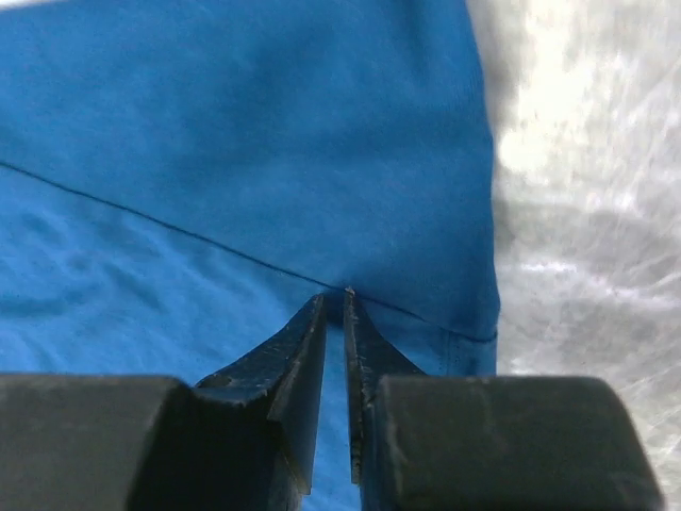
Q: The spot at pixel column 356, row 277 closer than the spot at pixel column 601, row 133?
A: nope
Q: The spot at pixel column 455, row 165 closer than the spot at pixel column 216, row 223?
A: yep
Q: The spot at pixel column 21, row 146 closer than the spot at pixel column 412, row 280?
A: nope
Q: Next, the distance between the spot at pixel column 21, row 146 and the spot at pixel column 455, row 165. No need to be exact. Answer in a sentence.
A: Going straight from the spot at pixel column 21, row 146 to the spot at pixel column 455, row 165 covers 17 cm.
